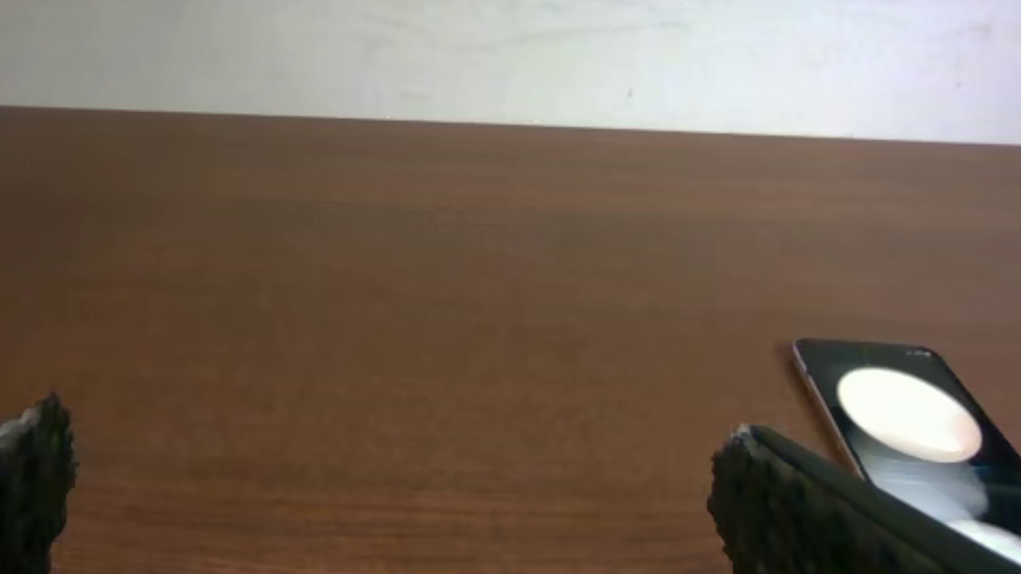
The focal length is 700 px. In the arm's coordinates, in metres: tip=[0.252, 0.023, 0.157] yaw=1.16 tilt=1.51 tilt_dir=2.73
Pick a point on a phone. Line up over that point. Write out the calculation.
Phone: pixel (925, 443)
Going straight down, the gripper lands: below the picture
Error right in the picture ≈ 0.227 m
Error up in the picture ≈ 0.149 m
Picture right, in the arm's axes = (cos(yaw), sin(yaw)) = (cos(1.16), sin(1.16)) = (0.399, 0.917)
Picture up, in the arm's axes = (-sin(yaw), cos(yaw)) = (-0.917, 0.399)
Move = error right · picture right + error up · picture up = 0.227 · (0.399, 0.917) + 0.149 · (-0.917, 0.399) = (-0.046, 0.268) m
New position = tip + move = (0.252, 0.023) + (-0.046, 0.268) = (0.206, 0.291) m
Distance to move = √((-0.046)² + 0.268²) = 0.272 m
Lined up already (within 0.02 m)? 0.272 ≥ 0.02, so no
